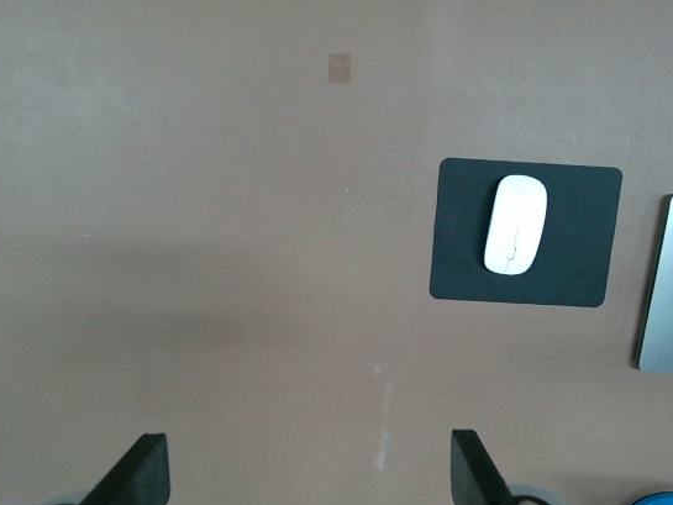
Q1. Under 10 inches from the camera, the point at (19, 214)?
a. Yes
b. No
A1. b

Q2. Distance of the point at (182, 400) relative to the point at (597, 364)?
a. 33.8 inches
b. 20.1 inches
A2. b

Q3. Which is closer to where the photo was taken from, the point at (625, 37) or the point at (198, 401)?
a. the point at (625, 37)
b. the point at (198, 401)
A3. a

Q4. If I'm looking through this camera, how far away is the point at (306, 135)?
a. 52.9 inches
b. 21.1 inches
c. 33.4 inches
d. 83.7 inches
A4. b

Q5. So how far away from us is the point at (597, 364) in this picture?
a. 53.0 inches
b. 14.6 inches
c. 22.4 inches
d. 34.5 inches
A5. c

